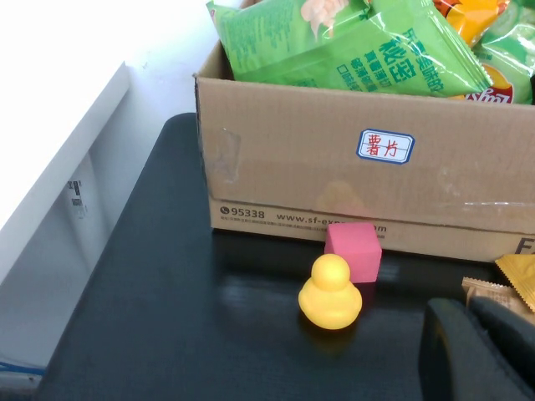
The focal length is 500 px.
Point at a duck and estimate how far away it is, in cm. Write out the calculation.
Pixel: (329, 300)
Edges: (318, 325), (348, 265)
Span in the image = sqrt((348 - 318)**2 + (325 - 265)**2) = 67 px
Actual span ~ 4.9 cm
Distance from the camera = focal length * actual span / span in the image = 500 * 4.9 / 67 = 36.6 cm
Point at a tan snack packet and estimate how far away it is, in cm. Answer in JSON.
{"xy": [517, 267], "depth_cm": 39.4}
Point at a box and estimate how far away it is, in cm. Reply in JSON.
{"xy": [299, 159], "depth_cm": 37.6}
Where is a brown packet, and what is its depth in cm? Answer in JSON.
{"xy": [474, 287], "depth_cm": 39.6}
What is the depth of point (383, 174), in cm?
37.1
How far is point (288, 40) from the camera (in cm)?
34.5
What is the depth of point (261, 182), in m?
0.399
